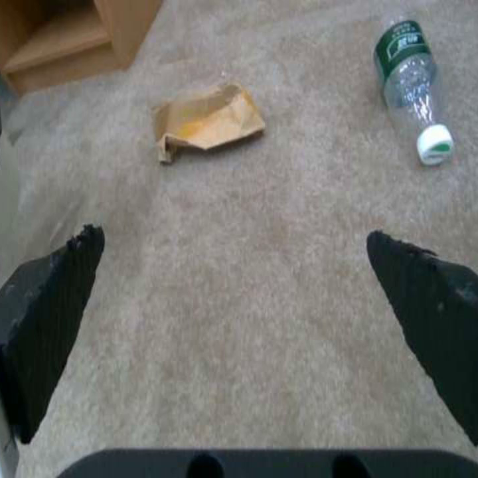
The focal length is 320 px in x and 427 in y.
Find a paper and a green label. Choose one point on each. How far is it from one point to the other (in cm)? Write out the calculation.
Paper: at (216, 117), depth ≈ 48.9 cm
Green label: at (402, 40), depth ≈ 39.6 cm
Offset across the image ≈ 23.2 cm
Depth offset = 48.9 - 39.6 = 9.3 cm
Total distance = √(offset across the image² + depth offset²) = √(23.2² + 9.3²) = 25.0 cm
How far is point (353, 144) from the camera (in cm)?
42.8
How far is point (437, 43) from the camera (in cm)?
46.5
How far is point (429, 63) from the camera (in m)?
0.378
